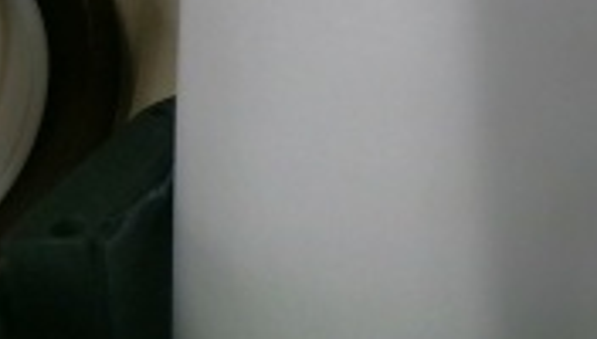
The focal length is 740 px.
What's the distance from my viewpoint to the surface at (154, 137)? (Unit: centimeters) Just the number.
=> 8.2
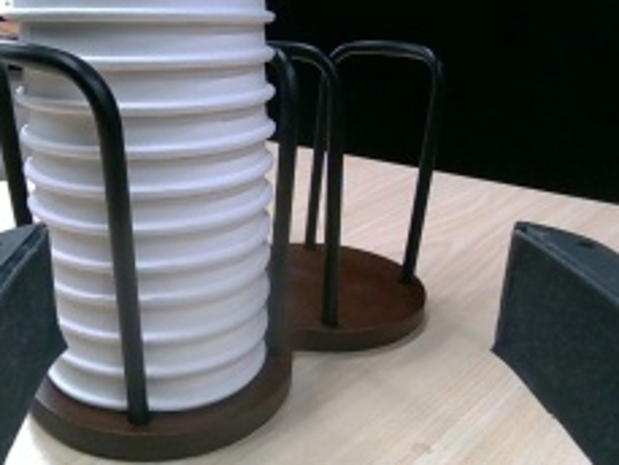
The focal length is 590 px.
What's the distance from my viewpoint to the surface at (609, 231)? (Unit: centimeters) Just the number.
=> 45.8
